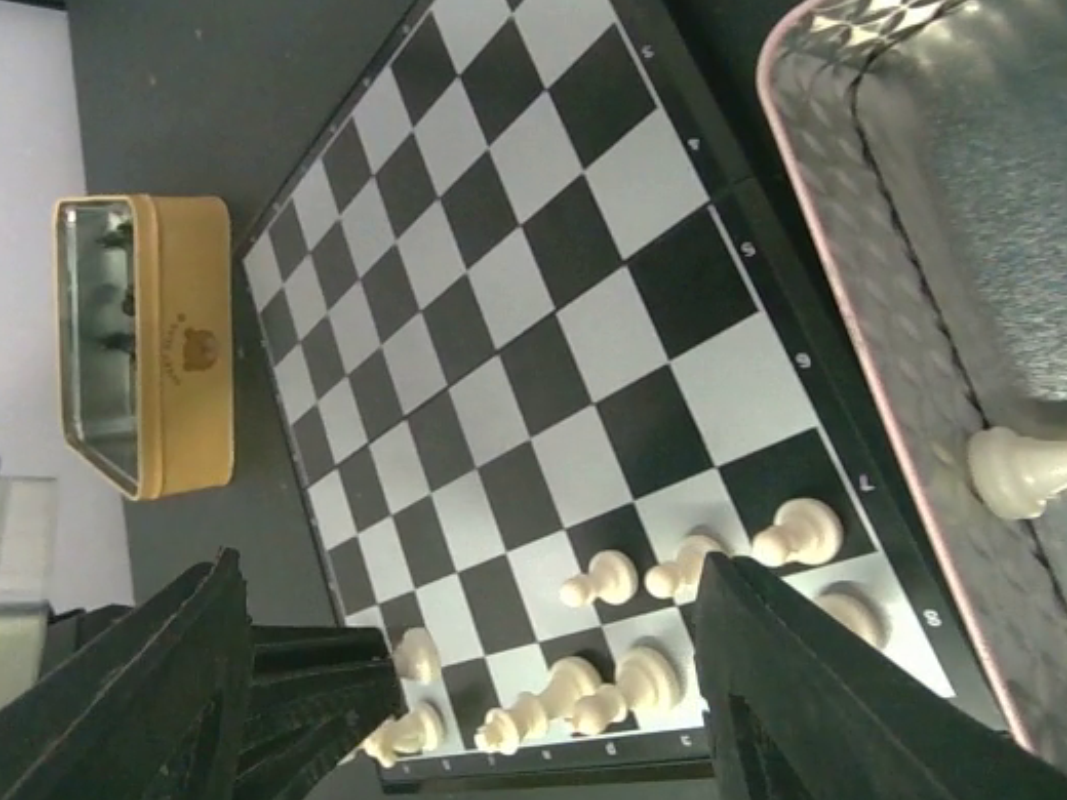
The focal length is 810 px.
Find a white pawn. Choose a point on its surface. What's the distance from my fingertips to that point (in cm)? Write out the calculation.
Where the fingertips would meet: at (472, 601), depth ~ 9.6 cm
White pawn: at (807, 534), depth ~ 19.0 cm
Ahead = object depth - fingertip depth = 19.0 - 9.6 = 9.4 cm
Right of the fingertips ~ 8.2 cm
Down from the fingertips ~ 1.7 cm
Straight-line distance = sqrt(ahead**2 + right**2 + down**2) = sqrt(9.4**2 + 8.2**2 + 1.7**2) = 12.6 cm
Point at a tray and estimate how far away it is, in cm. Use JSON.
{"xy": [938, 89], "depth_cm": 18.1}
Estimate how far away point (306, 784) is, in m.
0.21
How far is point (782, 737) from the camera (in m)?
0.07
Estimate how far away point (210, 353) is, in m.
0.48
